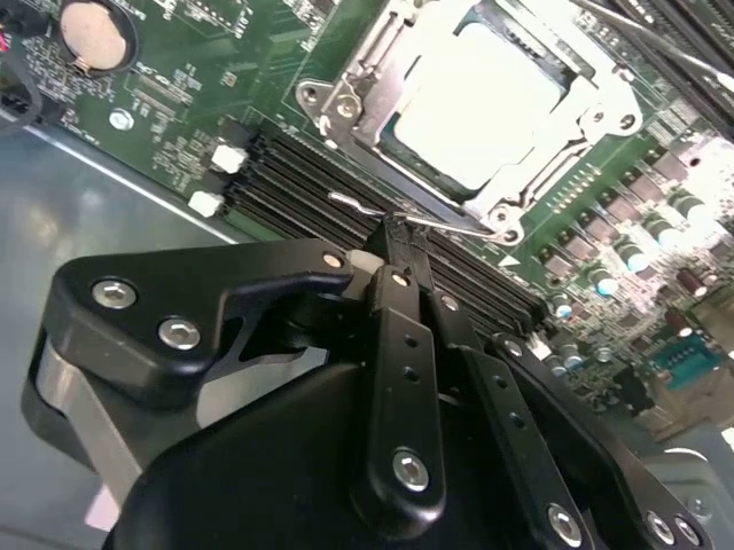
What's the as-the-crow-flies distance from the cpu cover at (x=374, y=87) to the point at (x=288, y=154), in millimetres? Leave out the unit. 39
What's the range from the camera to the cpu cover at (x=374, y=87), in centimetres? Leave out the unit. 14.7
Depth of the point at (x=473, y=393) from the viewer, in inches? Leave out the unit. 3.5
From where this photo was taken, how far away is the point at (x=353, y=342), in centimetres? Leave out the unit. 10.5
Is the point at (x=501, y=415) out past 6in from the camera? No.
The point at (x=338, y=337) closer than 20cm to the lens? Yes.
